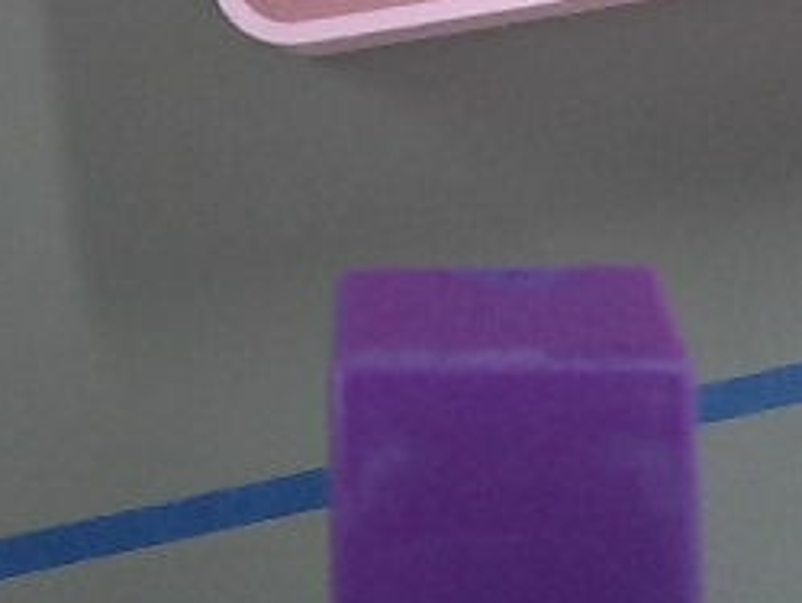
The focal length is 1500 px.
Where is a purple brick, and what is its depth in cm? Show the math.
Location: (516, 485)
Endpoints: (337, 575), (697, 569)
Apparent span = sqrt((697 - 337)^2 + (575 - 569)^2) = 360 px
Real span: about 3.1 cm
Depth = focal length * real span / apparent span = 1500 * 3.1 / 360 = 12.9 cm
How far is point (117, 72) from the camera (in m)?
0.385
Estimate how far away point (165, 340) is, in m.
0.380
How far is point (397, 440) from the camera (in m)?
0.129
